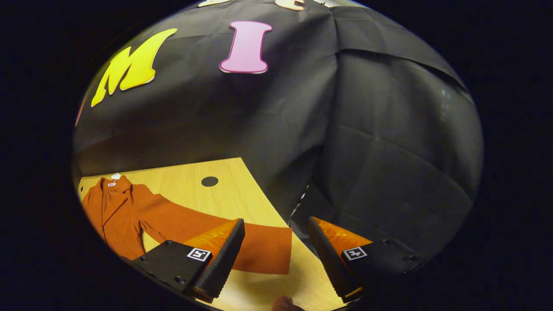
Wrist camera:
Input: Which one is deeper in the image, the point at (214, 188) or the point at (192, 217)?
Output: point at (214, 188)
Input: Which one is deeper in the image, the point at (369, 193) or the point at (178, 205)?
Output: point at (369, 193)
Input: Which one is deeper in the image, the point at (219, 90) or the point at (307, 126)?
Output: point at (307, 126)
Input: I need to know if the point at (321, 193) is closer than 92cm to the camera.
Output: Yes
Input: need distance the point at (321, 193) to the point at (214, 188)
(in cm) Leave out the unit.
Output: 51.8
